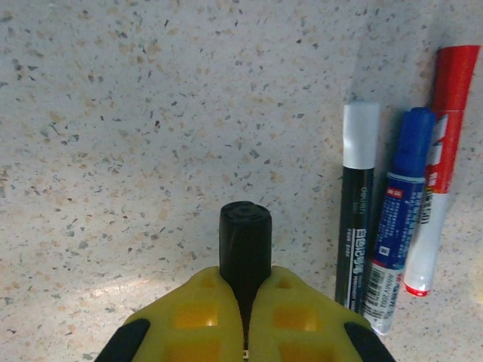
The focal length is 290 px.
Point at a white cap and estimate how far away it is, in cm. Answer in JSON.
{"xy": [361, 115], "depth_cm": 13.2}
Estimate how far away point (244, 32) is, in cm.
12.0
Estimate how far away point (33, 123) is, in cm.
10.6
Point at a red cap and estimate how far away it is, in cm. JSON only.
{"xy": [456, 60], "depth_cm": 14.3}
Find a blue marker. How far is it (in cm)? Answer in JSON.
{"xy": [404, 188], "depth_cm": 14.9}
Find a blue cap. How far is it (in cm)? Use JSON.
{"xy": [418, 121], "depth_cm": 14.4}
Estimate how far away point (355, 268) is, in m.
0.155
